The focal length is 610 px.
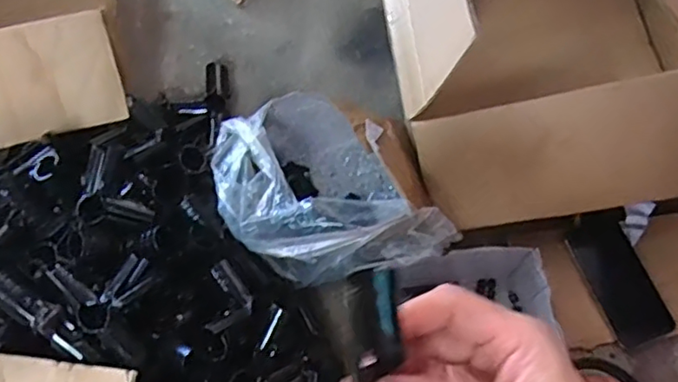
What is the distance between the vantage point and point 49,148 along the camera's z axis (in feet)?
2.183

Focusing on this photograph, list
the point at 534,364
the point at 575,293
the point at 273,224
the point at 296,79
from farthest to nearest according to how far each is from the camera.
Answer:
the point at 296,79 > the point at 575,293 > the point at 273,224 > the point at 534,364

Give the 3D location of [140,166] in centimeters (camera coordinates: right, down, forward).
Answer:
(-23.2, -2.9, 71.0)

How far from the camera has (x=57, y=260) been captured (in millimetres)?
623

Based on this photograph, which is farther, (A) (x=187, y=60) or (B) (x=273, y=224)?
(A) (x=187, y=60)

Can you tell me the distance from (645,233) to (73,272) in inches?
25.59

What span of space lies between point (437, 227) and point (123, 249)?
33.2 centimetres

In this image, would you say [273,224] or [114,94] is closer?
[273,224]

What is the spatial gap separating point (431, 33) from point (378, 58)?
0.794 ft

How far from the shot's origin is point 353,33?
0.889 metres

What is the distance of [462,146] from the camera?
2.149ft

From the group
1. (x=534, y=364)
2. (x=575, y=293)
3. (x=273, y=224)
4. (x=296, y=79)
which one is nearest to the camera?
(x=534, y=364)

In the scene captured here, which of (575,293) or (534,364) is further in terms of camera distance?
(575,293)

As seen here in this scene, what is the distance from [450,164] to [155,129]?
1.184 ft

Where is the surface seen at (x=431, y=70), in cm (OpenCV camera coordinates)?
(9.3, -12.2, 62.3)

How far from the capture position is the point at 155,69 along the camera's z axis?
0.870 metres

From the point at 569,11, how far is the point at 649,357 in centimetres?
43.4

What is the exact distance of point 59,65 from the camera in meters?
0.730

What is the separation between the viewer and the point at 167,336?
616mm

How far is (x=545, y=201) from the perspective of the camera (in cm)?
67.7

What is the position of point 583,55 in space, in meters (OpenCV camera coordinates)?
(0.310, -0.171, 0.783)

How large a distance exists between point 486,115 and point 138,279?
15.41 inches

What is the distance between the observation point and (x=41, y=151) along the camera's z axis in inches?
25.96
